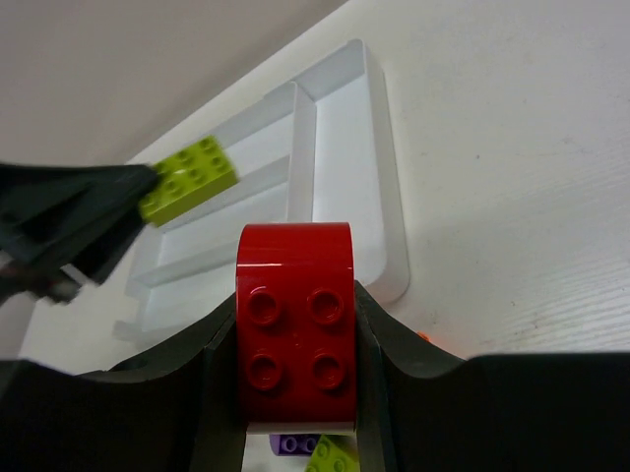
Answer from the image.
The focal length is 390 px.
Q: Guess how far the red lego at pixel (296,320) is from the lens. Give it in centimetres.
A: Looks like 9.7 centimetres.
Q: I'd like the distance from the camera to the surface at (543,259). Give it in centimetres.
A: Close to 24.9 centimetres.
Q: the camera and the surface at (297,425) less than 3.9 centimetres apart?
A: No
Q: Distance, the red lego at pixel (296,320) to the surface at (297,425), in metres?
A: 0.027 metres
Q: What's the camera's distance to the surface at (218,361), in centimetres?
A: It's about 8.4 centimetres away.
